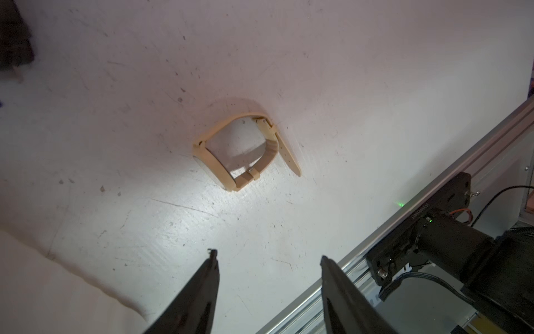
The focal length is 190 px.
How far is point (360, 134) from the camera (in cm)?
18.9
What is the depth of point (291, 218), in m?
0.189
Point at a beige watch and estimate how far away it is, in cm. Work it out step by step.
Position in the image: (275, 145)
Edges: (214, 175), (280, 137)
Apparent size = √((280 − 214)² + (175 − 137)²) = 76 px
True size ≈ 5.8 cm
Depth = focal length × true size ÷ apparent size = 190 × 5.8 ÷ 76 = 14.5 cm
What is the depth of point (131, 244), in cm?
14.0
